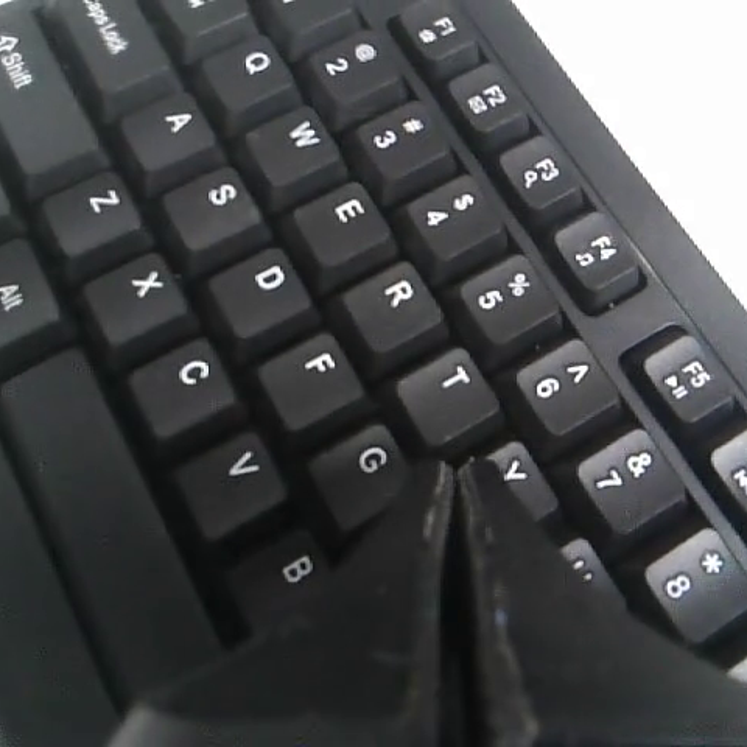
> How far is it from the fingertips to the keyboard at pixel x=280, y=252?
Roughly 62 mm.
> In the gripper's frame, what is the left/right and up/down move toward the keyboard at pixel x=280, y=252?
Left 31 mm / up 40 mm.
